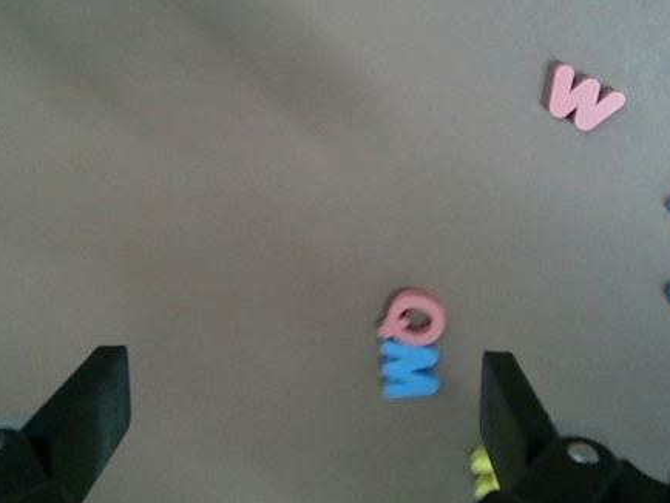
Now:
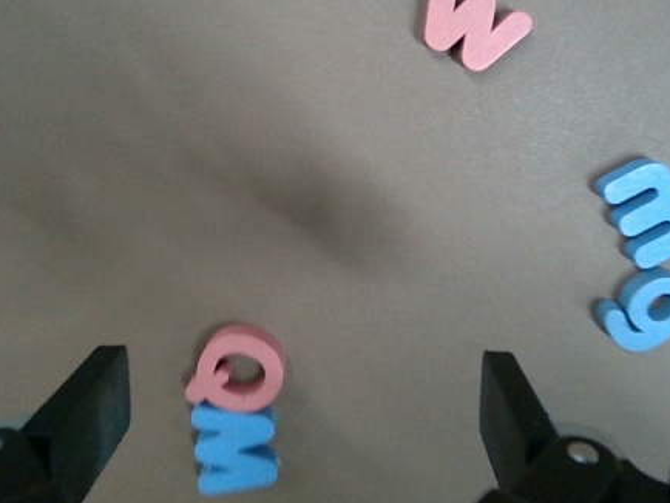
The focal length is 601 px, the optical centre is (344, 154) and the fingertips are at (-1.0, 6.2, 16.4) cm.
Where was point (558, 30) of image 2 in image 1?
[645, 100]
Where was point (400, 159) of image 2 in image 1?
[528, 186]
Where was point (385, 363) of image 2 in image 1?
[514, 319]
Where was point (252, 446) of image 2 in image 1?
[421, 368]
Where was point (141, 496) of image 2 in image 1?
[342, 396]
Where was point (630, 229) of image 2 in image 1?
out of view
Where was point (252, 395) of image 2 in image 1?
[422, 336]
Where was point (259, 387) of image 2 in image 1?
[428, 330]
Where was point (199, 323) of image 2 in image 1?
[389, 286]
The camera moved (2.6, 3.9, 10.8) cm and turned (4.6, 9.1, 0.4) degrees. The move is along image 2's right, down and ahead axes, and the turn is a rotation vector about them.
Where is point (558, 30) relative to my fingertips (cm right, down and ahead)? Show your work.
Match in image 1: (645, 100)
Lens distortion: small
With the camera's turn undone = (645, 100) rotated by (-4.6, -9.1, -0.4) degrees = (532, 149)
Parallax in y = 149 - 30 = 119 px
Pixels from centre = 149 - 154 = -5 px
Depth = (focal length * move down - pixels from centre * move ahead) / parallax = (601 * 3.9 - (-5) * 10.8) / 119 = (2343.9 - (-54)) / 119 = 2397.9 / 119 = 20.2 cm
Right of the camera = (x - centre x) * depth / focal length = (558 - 344) * 20.2 / 601 = 7.2 cm
Down from the camera = (y - centre y) * depth / focal length = (30 - 154) * 20.2 / 601 = -4.2 cm
From the fingertips = (right, down, depth) - fingertips = (7.2, -4.2, 20.2) - (-1.0, 6.2, 16.4) = (8.2, -10.4, 3.8) cm
Between the fingers? no
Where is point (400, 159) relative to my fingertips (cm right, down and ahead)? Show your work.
Match in image 1: (528, 186)
Lens distortion: small
With the camera's turn undone = (528, 186) rotated by (-4.6, -9.1, -0.4) degrees = (429, 232)
Parallax in y = 232 - 159 = 73 px
Pixels from centre = 232 - 154 = 78 px
Depth = (focal length * move down - pixels from centre * move ahead) / parallax = (601 * 3.9 - 78 * 10.8) / 73 = (2343.9 - 842.4) / 73 = 1501.5 / 73 = 20.6 cm
Right of the camera = (x - centre x) * depth / focal length = (400 - 344) * 20.6 / 601 = 1.9 cm
Down from the camera = (y - centre y) * depth / focal length = (159 - 154) * 20.6 / 601 = 0.2 cm
From the fingertips = (right, down, depth) - fingertips = (1.9, 0.2, 20.6) - (-1.0, 6.2, 16.4) = (2.9, -6.0, 4.2) cm
Between the fingers? no
